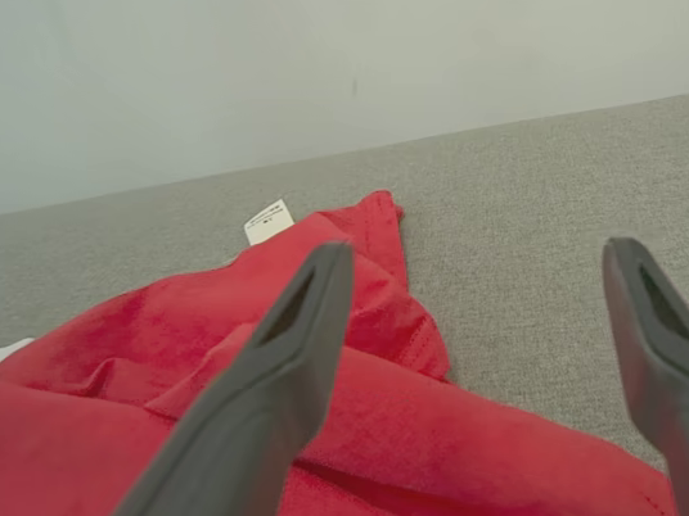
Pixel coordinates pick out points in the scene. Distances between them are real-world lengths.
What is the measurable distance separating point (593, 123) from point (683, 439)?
0.385 m

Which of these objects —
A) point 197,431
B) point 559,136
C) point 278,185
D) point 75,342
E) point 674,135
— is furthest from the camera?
point 278,185

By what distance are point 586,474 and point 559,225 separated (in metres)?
0.171

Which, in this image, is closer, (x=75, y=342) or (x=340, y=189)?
(x=75, y=342)

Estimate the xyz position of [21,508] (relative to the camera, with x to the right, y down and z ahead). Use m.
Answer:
(-0.096, 0.076, 0.220)

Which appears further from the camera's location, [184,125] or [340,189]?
[184,125]

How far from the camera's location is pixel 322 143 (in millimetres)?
699

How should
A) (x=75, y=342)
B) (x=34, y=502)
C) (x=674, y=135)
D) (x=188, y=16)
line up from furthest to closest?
(x=188, y=16) → (x=674, y=135) → (x=75, y=342) → (x=34, y=502)

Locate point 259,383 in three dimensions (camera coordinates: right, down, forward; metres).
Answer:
(-0.010, 0.016, 0.086)

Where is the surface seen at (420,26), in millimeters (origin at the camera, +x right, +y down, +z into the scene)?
(73, -225, 609)

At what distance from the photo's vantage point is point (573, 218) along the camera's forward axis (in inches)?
12.02

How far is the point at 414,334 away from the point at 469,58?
1.476 feet

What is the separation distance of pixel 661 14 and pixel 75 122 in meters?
0.618

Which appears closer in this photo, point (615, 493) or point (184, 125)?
point (615, 493)

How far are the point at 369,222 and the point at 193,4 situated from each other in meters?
0.419

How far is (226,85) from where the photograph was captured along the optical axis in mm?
691

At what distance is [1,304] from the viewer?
416 millimetres

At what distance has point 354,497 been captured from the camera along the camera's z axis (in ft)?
0.614

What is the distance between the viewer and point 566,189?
13.12 inches

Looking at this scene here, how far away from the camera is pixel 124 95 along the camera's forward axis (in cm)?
72.6

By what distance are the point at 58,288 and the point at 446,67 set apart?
395mm

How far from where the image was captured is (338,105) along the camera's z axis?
2.208 ft

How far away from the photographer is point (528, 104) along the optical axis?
0.620m
